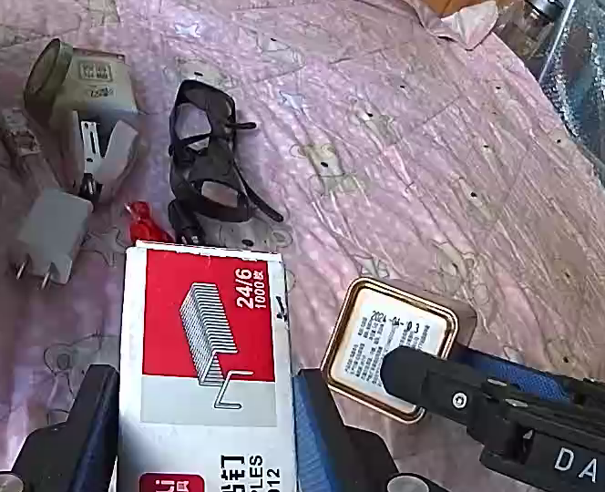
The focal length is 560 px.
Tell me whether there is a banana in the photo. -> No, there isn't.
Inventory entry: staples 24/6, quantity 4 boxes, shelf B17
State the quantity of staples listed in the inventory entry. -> 4 boxes
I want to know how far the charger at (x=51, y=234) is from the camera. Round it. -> 25 cm
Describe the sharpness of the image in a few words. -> Somewhat soft and grainy.
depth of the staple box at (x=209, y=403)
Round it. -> 11 cm
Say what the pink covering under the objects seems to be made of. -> It seems to be made of quilted fabric.
